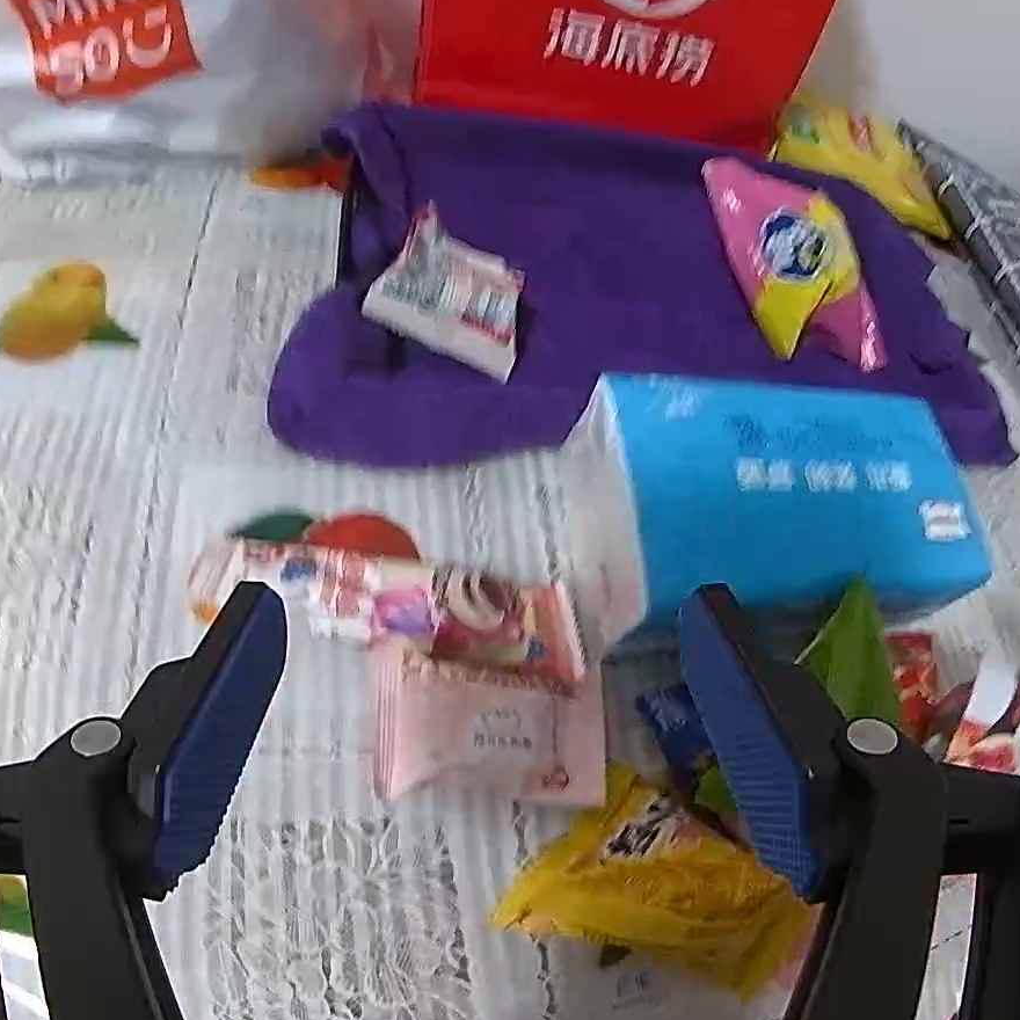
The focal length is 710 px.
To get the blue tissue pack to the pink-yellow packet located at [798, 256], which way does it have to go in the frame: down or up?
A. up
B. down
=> A
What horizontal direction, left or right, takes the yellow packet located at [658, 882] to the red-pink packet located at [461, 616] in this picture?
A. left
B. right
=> A
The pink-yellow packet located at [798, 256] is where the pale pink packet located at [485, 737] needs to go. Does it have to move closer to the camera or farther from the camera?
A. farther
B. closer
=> A
